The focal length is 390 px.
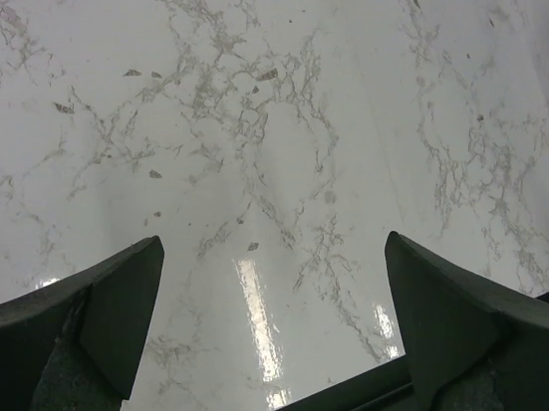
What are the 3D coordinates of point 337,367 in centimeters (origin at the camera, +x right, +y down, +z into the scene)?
(5.7, 14.9, 35.9)

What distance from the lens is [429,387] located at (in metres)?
0.11

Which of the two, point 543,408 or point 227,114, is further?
point 227,114

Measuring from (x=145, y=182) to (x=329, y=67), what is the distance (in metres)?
0.23

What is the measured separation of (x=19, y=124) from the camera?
29.5 centimetres

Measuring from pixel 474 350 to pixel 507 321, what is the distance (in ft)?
0.05

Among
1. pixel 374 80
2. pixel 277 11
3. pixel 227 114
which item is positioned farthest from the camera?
pixel 374 80

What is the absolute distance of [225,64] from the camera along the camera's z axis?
0.37m

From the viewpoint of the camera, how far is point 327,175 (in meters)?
0.39

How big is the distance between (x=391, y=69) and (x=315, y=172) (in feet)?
0.54

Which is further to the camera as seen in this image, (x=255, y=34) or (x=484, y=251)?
(x=484, y=251)

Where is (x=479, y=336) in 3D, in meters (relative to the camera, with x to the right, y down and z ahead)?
(0.043, 0.028, 0.081)

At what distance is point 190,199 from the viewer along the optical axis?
13.15 inches

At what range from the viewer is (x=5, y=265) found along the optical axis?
279 mm

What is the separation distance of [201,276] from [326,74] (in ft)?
0.79

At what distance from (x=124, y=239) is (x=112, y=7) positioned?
20.3 centimetres

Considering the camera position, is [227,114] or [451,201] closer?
[227,114]

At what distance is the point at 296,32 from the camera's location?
40.1 centimetres

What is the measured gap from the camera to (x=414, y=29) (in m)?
0.47

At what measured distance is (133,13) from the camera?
341 mm

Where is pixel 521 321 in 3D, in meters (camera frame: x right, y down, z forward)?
(0.045, 0.021, 0.070)

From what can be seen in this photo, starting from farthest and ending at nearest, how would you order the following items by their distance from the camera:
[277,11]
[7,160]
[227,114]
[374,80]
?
[374,80]
[277,11]
[227,114]
[7,160]

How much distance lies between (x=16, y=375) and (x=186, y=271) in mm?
259
